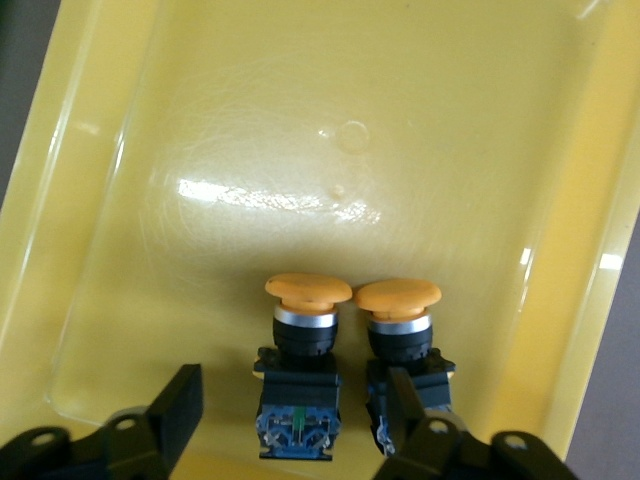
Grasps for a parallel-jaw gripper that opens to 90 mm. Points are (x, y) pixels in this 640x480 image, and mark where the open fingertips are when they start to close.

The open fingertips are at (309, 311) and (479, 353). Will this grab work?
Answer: No

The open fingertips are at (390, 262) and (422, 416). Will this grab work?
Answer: Yes

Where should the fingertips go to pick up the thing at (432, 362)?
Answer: [[374, 258], [430, 419]]

